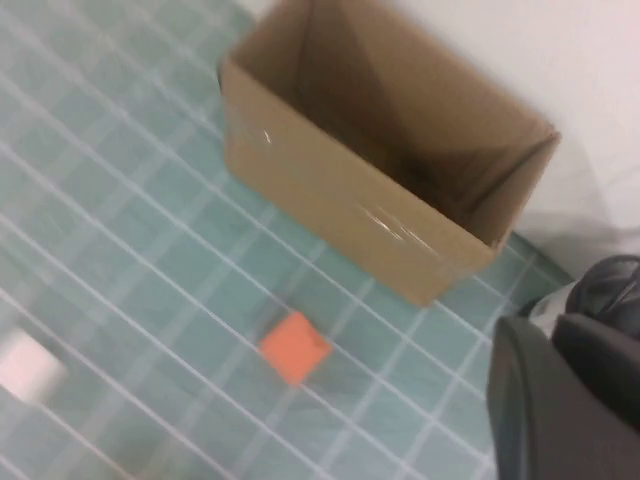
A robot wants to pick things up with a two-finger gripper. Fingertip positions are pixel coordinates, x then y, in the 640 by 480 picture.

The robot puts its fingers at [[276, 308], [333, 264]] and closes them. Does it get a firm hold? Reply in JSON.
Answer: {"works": false, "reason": "slips"}

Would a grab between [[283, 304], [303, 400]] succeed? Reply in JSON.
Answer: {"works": true}

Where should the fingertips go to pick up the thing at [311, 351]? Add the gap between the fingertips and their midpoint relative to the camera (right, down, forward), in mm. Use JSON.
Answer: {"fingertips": [[264, 378], [320, 326]], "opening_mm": 57, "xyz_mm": [-14, 79, 451]}

